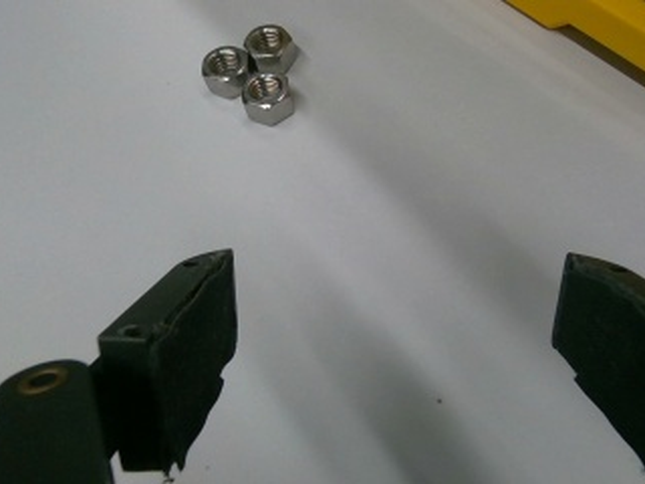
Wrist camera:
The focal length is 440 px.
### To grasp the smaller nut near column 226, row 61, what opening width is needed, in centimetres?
2.0cm

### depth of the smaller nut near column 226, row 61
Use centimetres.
20.5cm

